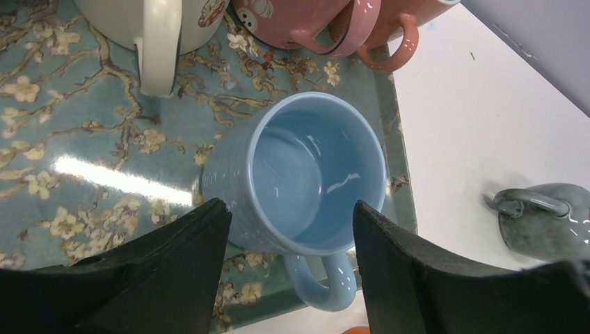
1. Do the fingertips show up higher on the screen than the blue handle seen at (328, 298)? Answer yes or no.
Yes.
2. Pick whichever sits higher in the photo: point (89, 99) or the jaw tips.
Point (89, 99).
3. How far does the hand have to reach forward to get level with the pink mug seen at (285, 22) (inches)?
5.6 in.
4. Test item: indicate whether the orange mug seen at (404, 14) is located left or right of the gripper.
Right.
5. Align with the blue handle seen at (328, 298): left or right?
Right.
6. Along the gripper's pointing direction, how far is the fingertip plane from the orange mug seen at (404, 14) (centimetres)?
15.5 cm.
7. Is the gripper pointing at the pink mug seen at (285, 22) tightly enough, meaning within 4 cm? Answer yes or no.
Yes.
